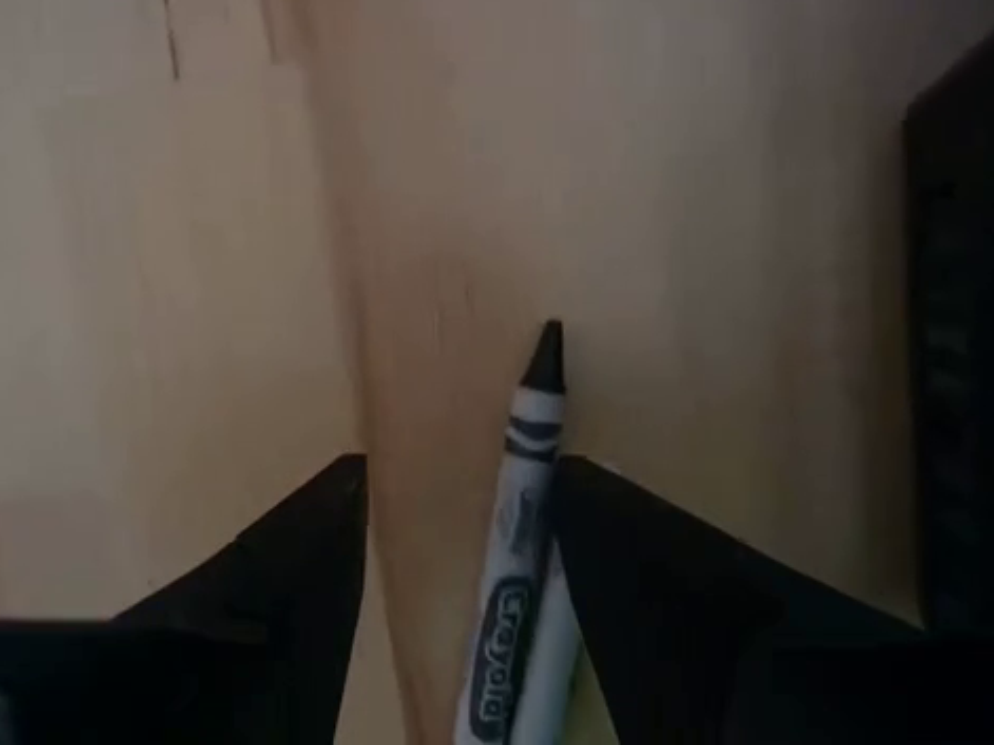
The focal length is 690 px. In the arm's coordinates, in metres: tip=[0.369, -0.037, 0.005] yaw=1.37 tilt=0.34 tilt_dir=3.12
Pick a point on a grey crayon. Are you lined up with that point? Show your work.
Grey crayon: pixel (513, 554)
Where the gripper would land: (467, 481)
Offset right in the picture ≈ 0.007 m
Offset up in the picture ≈ -0.011 m
Picture right, in the arm's axes = (cos(yaw), sin(yaw)) = (cos(1.37), sin(1.37)) = (0.199, 0.980)
Picture up, in the arm's axes = (-sin(yaw), cos(yaw)) = (-0.980, 0.199)
Move = offset right × picture right + offset up × picture up = 0.007 × (0.199, 0.980) + (-0.011) × (-0.980, 0.199) = (0.012, 0.005) m
Target = tip + move = (0.369, -0.037) + (0.012, 0.005) = (0.381, -0.032) m
Distance to move = √(0.012² + 0.005²) = 0.013 m
Lined up (within 0.02 m)? 0.013 < 0.02, so yes
